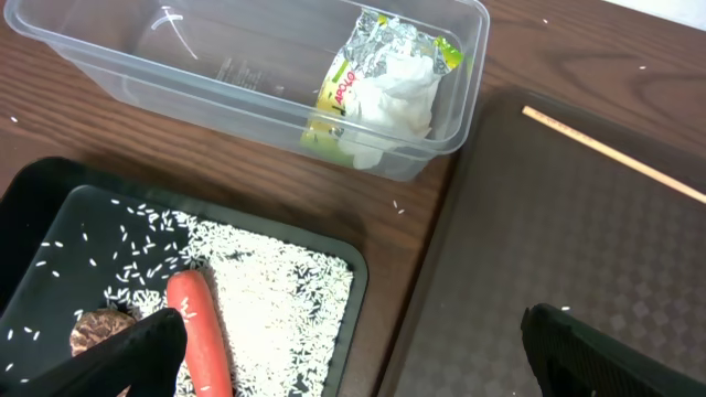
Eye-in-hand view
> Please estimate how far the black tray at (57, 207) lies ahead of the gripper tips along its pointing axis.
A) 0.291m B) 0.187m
B
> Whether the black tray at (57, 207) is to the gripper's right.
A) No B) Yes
A
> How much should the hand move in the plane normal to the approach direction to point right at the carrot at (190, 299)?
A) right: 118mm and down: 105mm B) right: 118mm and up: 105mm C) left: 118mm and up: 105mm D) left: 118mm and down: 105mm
D
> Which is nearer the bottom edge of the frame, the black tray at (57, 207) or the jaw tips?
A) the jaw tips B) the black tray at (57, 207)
A
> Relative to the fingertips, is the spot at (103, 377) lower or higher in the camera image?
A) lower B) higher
A
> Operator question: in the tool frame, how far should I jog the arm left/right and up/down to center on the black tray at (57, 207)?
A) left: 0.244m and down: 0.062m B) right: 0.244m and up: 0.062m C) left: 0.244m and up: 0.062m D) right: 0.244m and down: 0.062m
A
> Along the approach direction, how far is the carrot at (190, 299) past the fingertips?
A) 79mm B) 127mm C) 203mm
B
